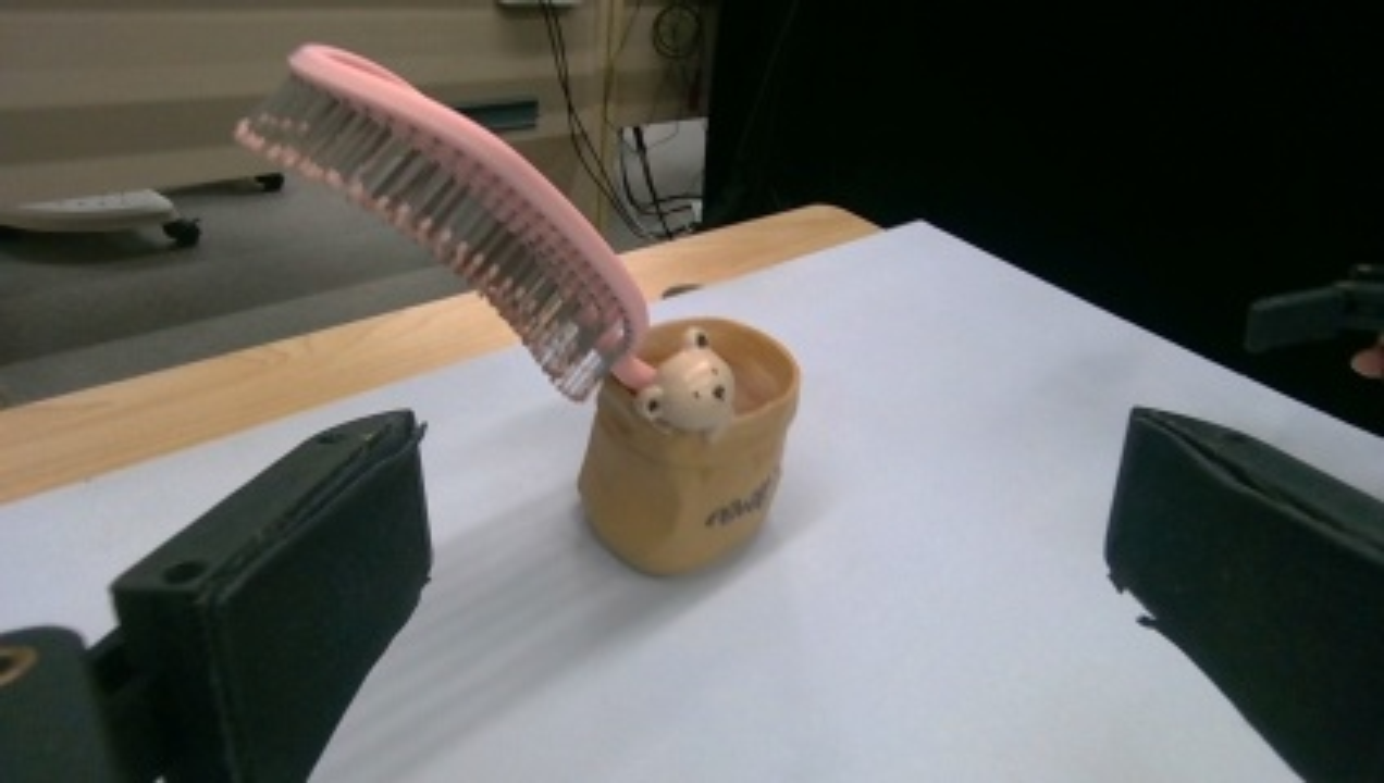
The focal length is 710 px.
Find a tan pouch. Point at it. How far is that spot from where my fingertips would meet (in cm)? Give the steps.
Where the fingertips would meet: at (757, 432), depth ≈ 11.2 cm
Tan pouch: at (693, 468), depth ≈ 25.1 cm
Ahead = object depth - fingertip depth = 25.1 - 11.2 = 13.9 cm
Right of the fingertips ≈ -0.9 cm
Down from the fingertips ≈ 2.1 cm
Distance = √(ahead² + right² + down²) = √(13.9² + (-0.9)² + 2.1²) = 14.1 cm
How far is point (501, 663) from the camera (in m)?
0.24
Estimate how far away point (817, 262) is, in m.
0.55
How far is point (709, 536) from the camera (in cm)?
27.3
